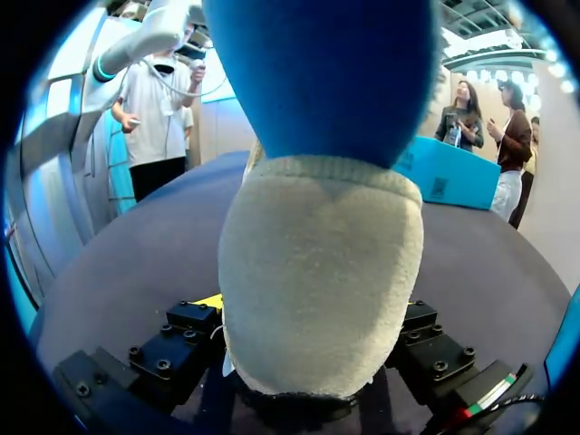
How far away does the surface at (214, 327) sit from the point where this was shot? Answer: about 73 mm
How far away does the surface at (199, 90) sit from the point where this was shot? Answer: about 1410 mm
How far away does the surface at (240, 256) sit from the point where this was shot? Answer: about 55 mm
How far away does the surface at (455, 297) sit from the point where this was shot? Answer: about 137 mm
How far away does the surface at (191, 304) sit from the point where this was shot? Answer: about 78 mm
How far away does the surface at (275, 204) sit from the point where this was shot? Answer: about 52 mm
